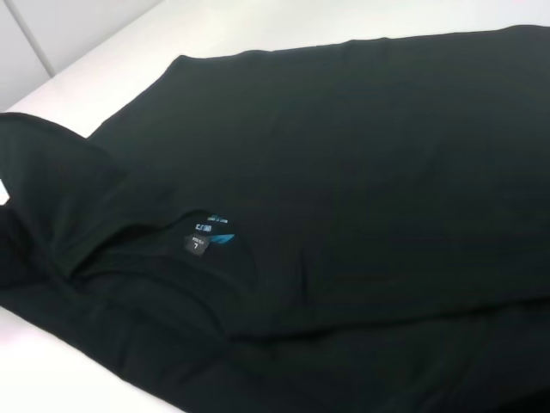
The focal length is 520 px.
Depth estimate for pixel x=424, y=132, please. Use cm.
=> 39.7 cm
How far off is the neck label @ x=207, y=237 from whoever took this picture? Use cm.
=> 37.9 cm
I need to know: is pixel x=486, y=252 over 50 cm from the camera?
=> no
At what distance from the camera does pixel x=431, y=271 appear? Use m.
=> 0.288 m
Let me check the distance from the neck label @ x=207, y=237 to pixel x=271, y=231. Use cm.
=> 5.0 cm
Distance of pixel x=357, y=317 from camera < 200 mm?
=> no
